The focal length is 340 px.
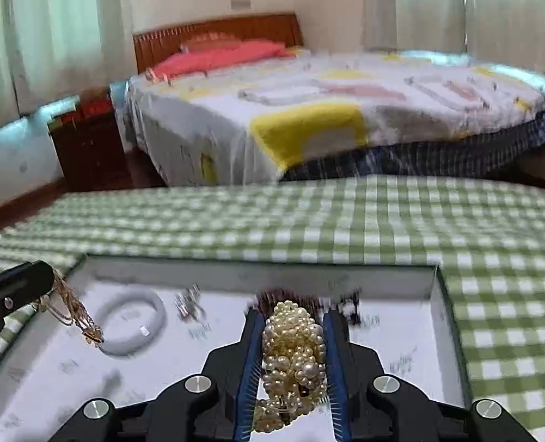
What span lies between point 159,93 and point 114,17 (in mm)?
1268

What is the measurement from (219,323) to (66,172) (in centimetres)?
213.2

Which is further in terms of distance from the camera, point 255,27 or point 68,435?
point 255,27

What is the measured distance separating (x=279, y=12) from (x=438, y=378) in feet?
9.798

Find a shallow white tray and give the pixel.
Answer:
(448, 323)

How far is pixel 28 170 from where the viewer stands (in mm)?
2014

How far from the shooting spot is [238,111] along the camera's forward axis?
1.976 feet

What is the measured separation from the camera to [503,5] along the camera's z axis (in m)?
1.006

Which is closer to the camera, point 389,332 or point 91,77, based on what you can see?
point 389,332

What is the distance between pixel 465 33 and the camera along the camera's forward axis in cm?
133.0

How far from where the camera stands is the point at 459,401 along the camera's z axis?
0.468 ft

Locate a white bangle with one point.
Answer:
(129,328)

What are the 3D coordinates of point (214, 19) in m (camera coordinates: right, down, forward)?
(-0.472, -1.569, 2.244)

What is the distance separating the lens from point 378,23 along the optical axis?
5.707 feet

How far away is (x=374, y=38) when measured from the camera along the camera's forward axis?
5.989 ft

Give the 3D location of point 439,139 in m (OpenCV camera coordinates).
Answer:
(0.382, -0.194, 0.694)

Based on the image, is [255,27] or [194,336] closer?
[194,336]

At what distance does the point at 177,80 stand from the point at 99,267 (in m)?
1.651

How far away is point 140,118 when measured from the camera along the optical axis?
1.631m
